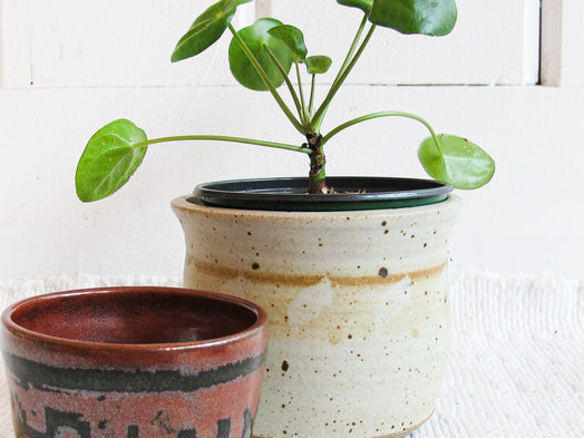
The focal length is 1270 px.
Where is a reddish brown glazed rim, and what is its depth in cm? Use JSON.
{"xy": [134, 300], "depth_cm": 57.8}
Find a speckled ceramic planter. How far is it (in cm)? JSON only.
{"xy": [334, 313], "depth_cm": 59.3}
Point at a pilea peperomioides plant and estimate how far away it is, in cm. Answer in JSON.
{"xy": [285, 69], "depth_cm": 63.7}
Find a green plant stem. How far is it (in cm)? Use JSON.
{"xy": [225, 139], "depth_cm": 62.2}
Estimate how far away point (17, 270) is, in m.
0.838
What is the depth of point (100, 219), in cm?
82.5
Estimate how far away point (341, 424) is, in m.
0.601
